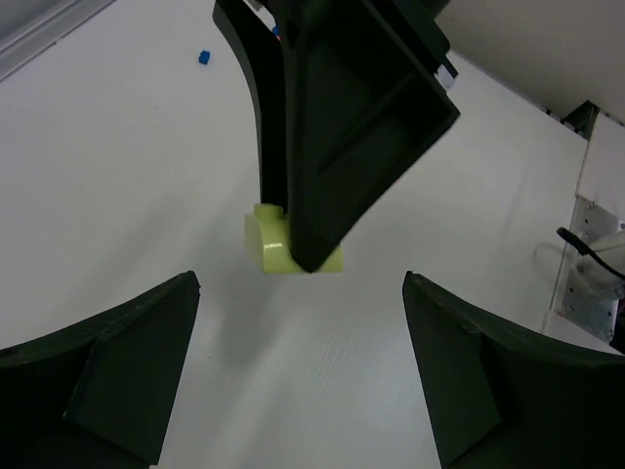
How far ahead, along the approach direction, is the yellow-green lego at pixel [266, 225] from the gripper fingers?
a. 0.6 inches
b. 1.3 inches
a. 0.6 inches

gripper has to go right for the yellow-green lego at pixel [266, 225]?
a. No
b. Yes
a. No

